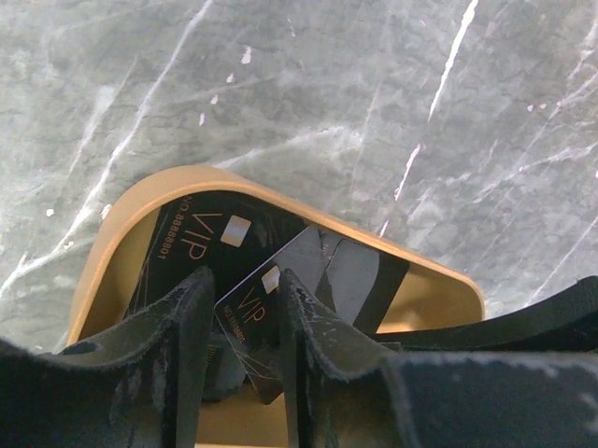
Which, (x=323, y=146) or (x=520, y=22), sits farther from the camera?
(x=520, y=22)

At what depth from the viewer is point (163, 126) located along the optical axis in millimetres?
151

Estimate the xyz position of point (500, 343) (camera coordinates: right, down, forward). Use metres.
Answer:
(0.067, 0.040, 0.141)

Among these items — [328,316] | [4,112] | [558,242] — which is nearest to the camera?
[328,316]

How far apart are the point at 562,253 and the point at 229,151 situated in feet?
0.861

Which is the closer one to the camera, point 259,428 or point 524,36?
point 259,428

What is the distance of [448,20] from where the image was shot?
19.8 centimetres

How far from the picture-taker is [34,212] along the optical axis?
5.46 inches

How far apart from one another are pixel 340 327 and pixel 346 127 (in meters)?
0.120

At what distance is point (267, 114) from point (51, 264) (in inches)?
4.15

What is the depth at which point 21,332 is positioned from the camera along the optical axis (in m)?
0.149

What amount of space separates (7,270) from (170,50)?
10.2 centimetres

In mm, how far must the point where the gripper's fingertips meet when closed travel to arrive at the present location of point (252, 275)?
9

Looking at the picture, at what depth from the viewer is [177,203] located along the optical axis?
135 millimetres

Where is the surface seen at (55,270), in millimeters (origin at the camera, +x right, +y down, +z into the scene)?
(-95, 18, 148)

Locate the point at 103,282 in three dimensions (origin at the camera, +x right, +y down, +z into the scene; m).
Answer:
(-0.066, 0.020, 0.129)

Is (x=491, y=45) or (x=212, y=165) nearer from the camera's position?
(x=212, y=165)

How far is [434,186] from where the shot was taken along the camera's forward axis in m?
0.227

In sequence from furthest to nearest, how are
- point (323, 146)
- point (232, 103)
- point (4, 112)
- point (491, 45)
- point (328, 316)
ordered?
point (491, 45) → point (323, 146) → point (232, 103) → point (4, 112) → point (328, 316)

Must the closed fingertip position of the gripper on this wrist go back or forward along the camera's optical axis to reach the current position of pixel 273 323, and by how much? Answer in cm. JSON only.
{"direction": "forward", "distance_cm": 2.2}

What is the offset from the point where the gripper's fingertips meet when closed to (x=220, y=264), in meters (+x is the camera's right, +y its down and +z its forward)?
(-0.010, -0.003, 0.001)

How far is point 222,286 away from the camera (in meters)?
0.152

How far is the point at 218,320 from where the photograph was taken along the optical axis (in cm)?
15.6

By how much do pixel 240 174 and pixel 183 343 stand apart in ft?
0.332

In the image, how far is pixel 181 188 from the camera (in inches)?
4.62

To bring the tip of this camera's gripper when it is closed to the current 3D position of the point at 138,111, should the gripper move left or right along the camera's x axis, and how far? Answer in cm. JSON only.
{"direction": "left", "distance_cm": 4.0}

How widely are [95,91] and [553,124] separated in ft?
0.836
